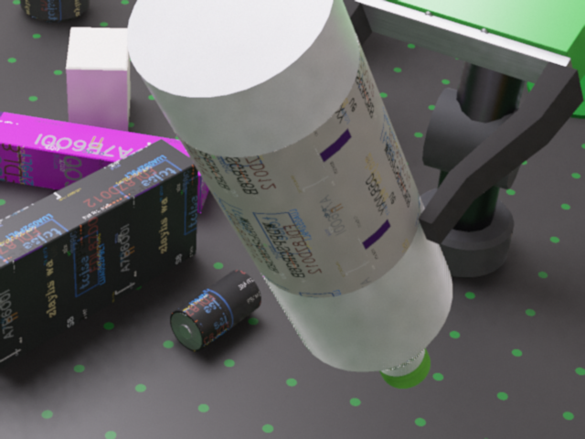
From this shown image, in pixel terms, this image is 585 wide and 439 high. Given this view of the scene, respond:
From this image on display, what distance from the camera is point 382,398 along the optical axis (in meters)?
0.930

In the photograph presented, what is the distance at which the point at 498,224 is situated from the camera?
103.2 cm

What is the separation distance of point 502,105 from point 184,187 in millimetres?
236

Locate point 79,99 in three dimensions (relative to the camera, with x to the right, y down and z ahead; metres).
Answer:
(-0.175, -0.099, 1.116)

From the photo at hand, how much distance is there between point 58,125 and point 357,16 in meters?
0.425

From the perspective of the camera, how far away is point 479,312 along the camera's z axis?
1005 millimetres

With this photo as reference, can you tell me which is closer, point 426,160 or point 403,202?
point 403,202

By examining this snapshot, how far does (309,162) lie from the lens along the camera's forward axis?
1.838ft

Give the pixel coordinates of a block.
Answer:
[99,78]

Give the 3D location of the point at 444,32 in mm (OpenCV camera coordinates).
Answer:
(79, -97, 701)

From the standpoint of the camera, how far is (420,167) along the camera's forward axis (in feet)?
3.745

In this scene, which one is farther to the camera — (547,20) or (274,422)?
(274,422)

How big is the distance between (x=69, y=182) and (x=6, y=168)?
51mm

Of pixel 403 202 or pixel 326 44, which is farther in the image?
pixel 403 202

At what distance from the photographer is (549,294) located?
1.027 m

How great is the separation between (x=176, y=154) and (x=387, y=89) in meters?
0.308

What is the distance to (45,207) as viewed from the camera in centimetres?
92.8

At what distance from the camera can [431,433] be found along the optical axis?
908 mm

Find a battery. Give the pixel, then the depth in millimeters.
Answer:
[215, 310], 944 millimeters
